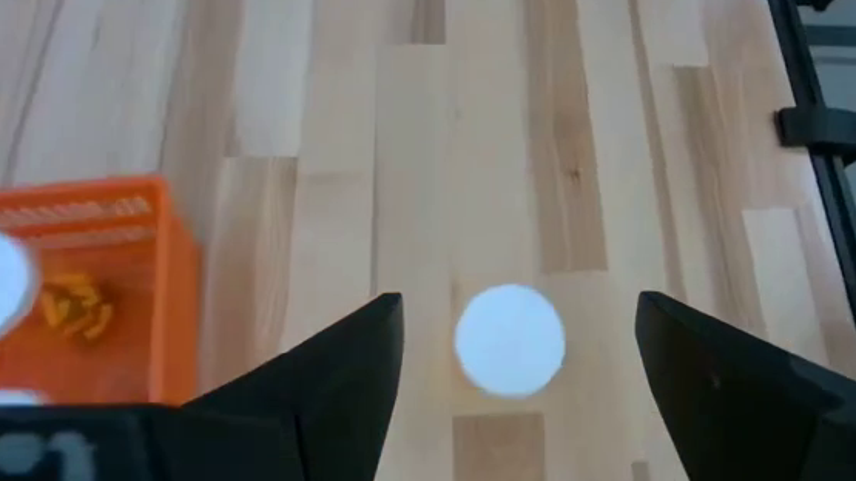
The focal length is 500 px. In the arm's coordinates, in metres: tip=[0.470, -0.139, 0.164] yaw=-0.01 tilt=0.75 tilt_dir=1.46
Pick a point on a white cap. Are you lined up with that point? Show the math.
White cap: pixel (509, 341)
Where the gripper would land if lowered vertically: (484, 370)
Offset right in the picture ~ 0.010 m
Offset up in the picture ~ 0.011 m
Picture right, in the arm's axes = (cos(yaw), sin(yaw)) = (cos(-0.01), sin(-0.01)) = (1.000, -0.010)
Picture up, in the arm's axes = (-sin(yaw), cos(yaw)) = (0.010, 1.000)
Move = offset right * picture right + offset up * picture up = 0.010 * (1.000, -0.010) + 0.011 * (0.010, 1.000) = (0.010, 0.011) m
Target = tip + move = (0.470, -0.139) + (0.010, 0.011) = (0.480, -0.128) m
Distance to move = sqrt(0.010**2 + 0.011**2) = 0.015 m
Lined up (within 0.02 m)? 0.015 < 0.02, so yes
